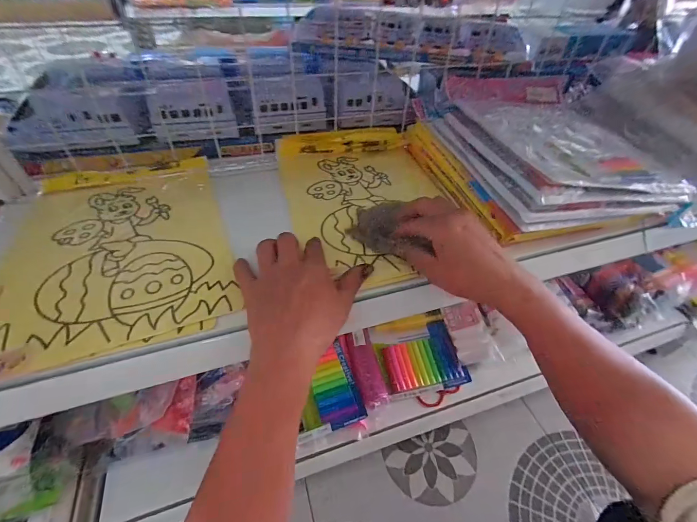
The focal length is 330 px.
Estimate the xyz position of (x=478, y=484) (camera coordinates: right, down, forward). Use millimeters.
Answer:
(247, 423, 617)

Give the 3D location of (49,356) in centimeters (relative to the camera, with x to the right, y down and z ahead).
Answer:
(-23.8, 7.6, 25.9)

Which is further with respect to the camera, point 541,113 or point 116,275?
point 541,113

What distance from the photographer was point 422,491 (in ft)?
1.981

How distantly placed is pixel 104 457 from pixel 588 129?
0.842 m

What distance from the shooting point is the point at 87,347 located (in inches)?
10.55

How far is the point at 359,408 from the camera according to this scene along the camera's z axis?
566 millimetres

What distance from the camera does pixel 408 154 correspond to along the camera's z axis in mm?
524

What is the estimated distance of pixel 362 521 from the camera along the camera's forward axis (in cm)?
57.3

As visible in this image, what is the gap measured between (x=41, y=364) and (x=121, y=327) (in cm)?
5.6

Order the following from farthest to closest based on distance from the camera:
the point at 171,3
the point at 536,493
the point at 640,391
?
the point at 171,3 → the point at 536,493 → the point at 640,391

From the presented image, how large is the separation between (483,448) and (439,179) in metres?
0.549

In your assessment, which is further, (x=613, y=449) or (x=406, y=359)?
(x=406, y=359)

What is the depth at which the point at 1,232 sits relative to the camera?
1.207 feet

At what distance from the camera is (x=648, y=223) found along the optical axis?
17.20 inches

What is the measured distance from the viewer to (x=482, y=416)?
69.2 centimetres

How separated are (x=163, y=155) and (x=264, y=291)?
32.0 cm

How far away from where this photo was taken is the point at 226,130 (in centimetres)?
47.7

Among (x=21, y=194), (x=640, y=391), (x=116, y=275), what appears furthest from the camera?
(x=21, y=194)

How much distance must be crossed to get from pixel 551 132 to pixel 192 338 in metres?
0.487

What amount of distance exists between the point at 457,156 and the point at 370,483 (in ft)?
1.937

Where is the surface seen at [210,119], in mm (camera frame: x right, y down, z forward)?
(-198, -203, 466)

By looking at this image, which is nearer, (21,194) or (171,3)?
(21,194)
